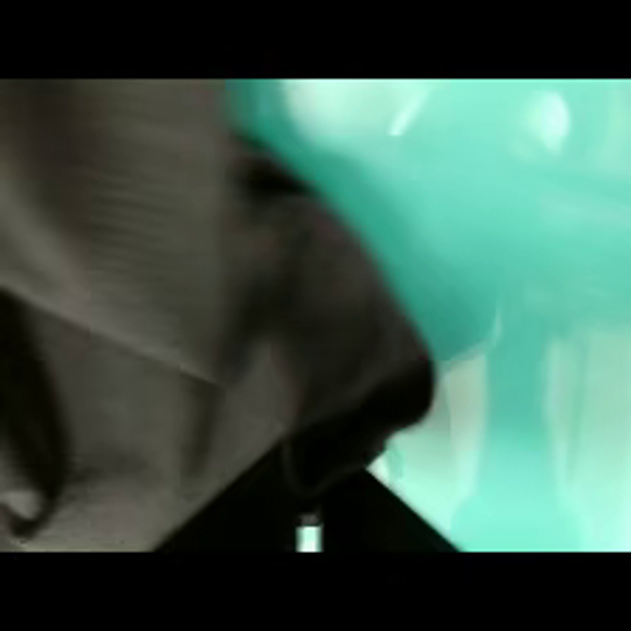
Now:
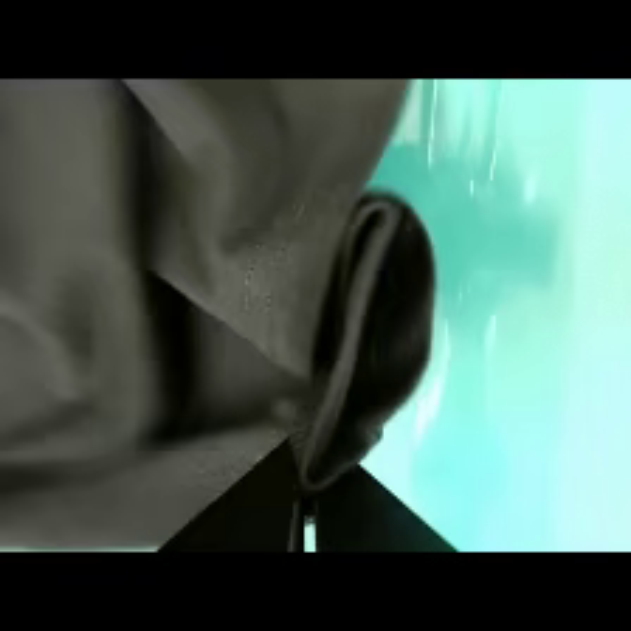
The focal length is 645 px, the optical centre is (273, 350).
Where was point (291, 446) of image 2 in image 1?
on the gripper
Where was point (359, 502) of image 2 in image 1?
on the gripper
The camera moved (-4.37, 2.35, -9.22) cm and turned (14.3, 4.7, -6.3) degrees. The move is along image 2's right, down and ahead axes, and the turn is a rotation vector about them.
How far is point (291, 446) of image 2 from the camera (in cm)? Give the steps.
In image 1: it moves with the camera, so can't triangulate
Estimated depth ≈ 15.3 cm
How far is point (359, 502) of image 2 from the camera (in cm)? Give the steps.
In image 1: it moves with the camera, so can't triangulate
Estimated depth ≈ 12.1 cm
